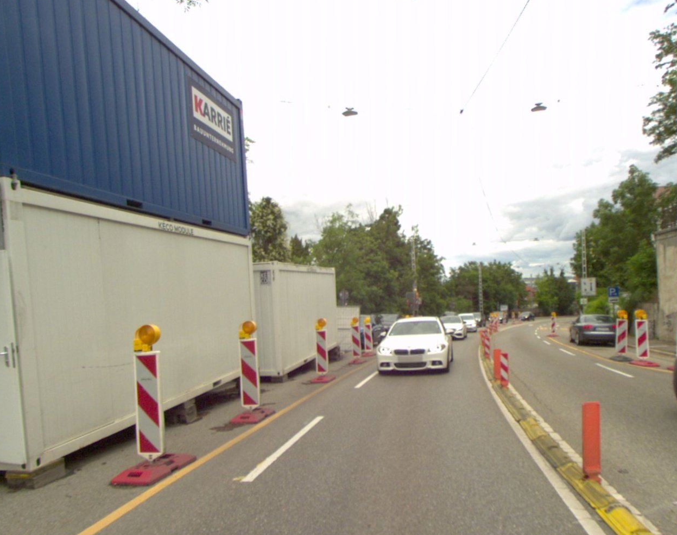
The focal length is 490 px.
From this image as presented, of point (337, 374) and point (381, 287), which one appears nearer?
point (337, 374)

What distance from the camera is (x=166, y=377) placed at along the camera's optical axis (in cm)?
724

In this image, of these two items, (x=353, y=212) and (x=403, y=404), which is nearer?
(x=403, y=404)

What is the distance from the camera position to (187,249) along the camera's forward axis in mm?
8091

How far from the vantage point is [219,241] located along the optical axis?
9228mm

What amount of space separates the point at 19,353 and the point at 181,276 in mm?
3154

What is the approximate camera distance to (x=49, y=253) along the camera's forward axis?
17.5 ft

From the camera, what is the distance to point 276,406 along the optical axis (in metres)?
9.31

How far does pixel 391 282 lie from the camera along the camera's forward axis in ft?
136

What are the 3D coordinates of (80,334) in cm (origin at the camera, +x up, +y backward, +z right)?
(-78, -563, -288)

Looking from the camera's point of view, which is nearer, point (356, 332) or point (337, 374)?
point (337, 374)

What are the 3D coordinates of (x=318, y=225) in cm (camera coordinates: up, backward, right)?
(289, -3687, -134)

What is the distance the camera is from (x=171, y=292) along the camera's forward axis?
7.54 m

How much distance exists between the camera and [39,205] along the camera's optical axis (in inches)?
215

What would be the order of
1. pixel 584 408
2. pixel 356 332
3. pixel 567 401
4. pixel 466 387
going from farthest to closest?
pixel 356 332
pixel 466 387
pixel 567 401
pixel 584 408

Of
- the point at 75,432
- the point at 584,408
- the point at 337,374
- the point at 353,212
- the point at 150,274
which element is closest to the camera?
the point at 75,432

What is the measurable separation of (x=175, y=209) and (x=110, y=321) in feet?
7.63

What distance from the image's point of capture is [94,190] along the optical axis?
6144 millimetres

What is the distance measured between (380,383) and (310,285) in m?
4.46

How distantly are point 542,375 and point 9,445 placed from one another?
10.7m

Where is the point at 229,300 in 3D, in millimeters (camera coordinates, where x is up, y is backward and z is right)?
(-664, -9481, -2040)

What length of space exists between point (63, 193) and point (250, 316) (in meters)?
5.18

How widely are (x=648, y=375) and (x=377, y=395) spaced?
272 inches
